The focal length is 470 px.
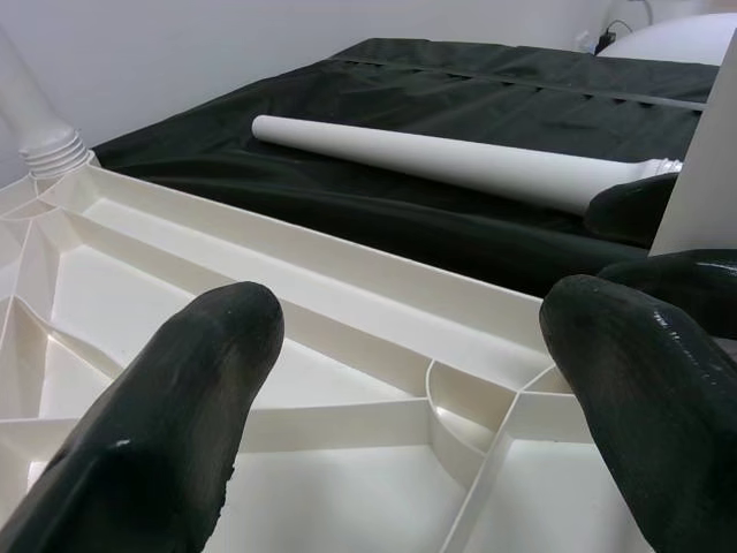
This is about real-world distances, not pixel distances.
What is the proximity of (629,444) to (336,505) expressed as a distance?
0.460 feet

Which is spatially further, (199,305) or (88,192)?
(88,192)

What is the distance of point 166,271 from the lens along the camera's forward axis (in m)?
0.291

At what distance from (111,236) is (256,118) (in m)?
0.204

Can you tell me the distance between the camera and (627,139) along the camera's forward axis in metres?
0.387

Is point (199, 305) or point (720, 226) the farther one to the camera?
point (720, 226)

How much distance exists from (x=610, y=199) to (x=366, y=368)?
128mm

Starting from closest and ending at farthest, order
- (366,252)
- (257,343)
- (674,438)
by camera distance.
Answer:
(674,438) → (257,343) → (366,252)

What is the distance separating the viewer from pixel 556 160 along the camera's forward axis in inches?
10.76

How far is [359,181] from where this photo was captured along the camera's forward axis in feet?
1.212

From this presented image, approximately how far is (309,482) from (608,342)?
152mm

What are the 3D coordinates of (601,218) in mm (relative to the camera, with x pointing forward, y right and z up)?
(163, 81, 21)

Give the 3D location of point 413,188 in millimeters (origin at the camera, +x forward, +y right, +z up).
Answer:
(346, 31, 66)

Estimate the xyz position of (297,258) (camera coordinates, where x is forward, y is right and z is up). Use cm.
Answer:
(27.3, -4.4, 1.1)

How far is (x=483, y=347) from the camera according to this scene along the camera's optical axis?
0.674 feet

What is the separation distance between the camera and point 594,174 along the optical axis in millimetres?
259

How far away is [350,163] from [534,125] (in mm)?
182

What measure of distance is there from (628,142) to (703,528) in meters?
0.392

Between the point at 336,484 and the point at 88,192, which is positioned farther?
the point at 88,192

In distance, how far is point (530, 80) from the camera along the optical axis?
0.524 meters

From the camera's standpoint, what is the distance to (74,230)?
350 mm

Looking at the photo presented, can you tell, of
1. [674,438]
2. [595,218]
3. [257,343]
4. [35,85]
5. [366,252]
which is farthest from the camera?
[35,85]

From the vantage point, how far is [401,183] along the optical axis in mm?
356
